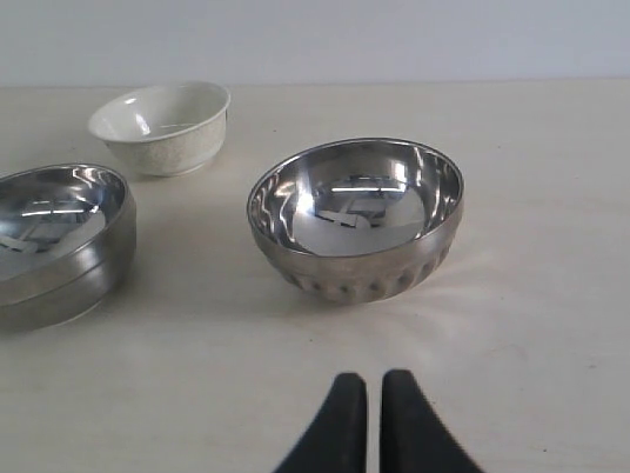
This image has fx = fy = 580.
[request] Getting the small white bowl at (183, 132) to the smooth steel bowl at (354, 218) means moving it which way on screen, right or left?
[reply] Right.
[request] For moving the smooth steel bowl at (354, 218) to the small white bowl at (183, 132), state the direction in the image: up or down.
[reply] Up.
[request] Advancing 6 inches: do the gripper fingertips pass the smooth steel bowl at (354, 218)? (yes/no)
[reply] No.
